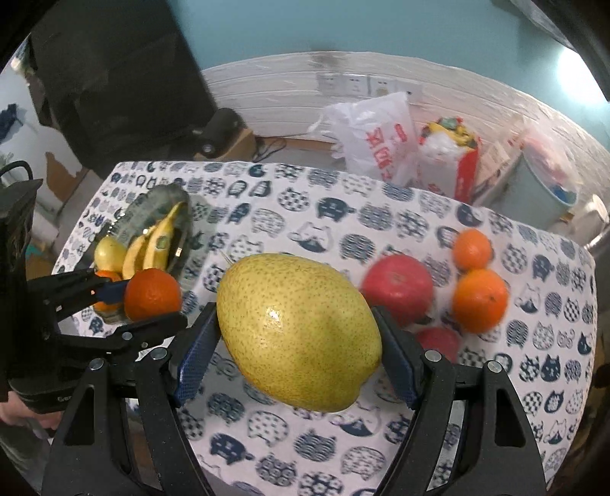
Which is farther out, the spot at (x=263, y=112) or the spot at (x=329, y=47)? the spot at (x=263, y=112)
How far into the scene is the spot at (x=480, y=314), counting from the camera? 6.3 inches
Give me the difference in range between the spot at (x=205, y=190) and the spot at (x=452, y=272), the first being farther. 5.4 inches
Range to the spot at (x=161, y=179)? 16.7 inches
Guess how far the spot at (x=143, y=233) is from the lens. 14.9 inches
